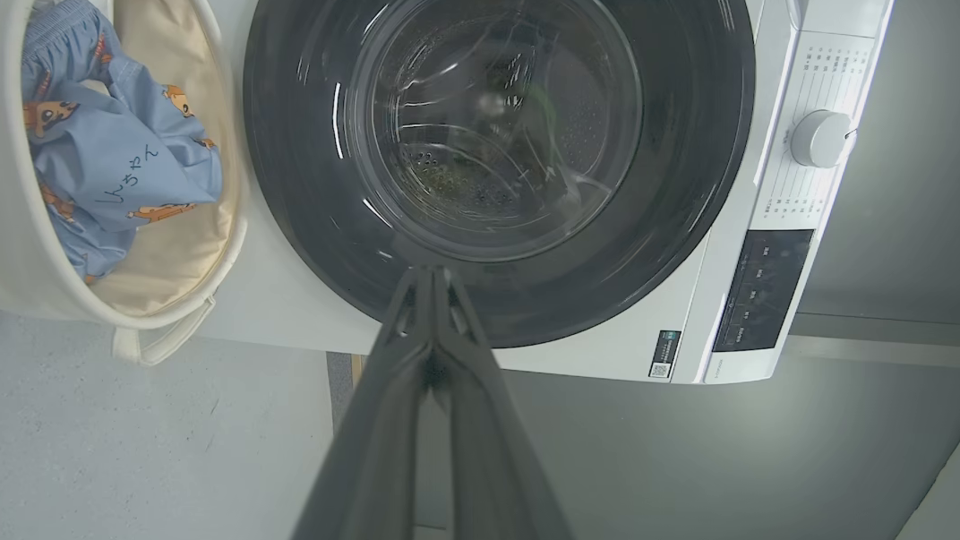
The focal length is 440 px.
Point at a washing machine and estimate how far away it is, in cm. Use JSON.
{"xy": [555, 94], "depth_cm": 44.9}
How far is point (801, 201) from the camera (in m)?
0.426
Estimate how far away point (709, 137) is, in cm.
39.5
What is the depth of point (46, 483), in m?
0.477
